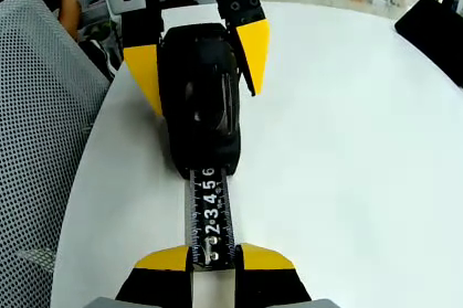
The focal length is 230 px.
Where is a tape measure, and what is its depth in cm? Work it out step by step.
Pixel: (210, 216)
Edges: (190, 220), (230, 218)
Apparent size = sqrt((230 - 190)^2 + (220 - 218)^2) = 40 px
Real size ≈ 2.3 cm
Depth = focal length * real size / apparent size = 230 * 2.3 / 40 = 13.2 cm
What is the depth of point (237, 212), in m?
0.145
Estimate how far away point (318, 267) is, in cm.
11.3
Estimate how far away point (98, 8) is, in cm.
86.4
